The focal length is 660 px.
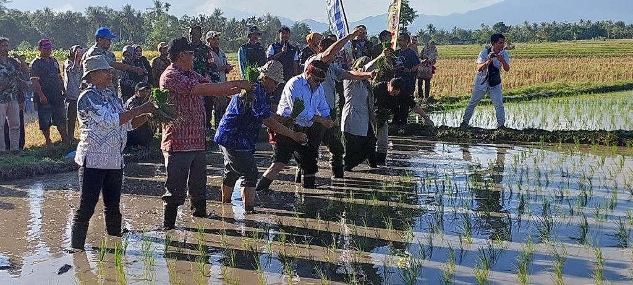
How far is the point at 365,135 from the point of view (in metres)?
8.06

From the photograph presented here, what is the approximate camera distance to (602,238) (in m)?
5.41

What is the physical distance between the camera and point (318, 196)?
7.30m

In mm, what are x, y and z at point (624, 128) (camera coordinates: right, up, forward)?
(5361, 248, 11562)

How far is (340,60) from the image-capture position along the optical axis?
32.7 ft

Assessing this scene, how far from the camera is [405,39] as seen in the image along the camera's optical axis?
1168cm

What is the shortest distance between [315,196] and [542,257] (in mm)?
2894

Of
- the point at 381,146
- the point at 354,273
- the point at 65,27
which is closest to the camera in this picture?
the point at 354,273

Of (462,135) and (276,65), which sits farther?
(462,135)

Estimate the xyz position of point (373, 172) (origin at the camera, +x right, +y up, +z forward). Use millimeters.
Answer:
(739, -396, 8664)

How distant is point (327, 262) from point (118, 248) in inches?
60.9

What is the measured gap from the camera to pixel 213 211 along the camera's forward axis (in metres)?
6.61

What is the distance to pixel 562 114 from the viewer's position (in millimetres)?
13812

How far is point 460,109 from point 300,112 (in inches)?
364

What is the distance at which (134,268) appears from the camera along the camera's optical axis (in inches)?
192

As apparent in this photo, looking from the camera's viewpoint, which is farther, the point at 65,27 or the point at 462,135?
the point at 65,27

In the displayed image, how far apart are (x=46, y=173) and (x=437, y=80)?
1622 centimetres

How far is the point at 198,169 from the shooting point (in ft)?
19.6

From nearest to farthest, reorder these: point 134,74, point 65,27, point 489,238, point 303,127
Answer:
point 489,238
point 303,127
point 134,74
point 65,27

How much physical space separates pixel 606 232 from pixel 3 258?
16.0 ft

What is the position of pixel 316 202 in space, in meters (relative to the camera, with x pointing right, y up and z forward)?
(0.00, -0.63, 7.00)

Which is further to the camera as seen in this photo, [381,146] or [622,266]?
[381,146]

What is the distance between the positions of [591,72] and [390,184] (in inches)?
774
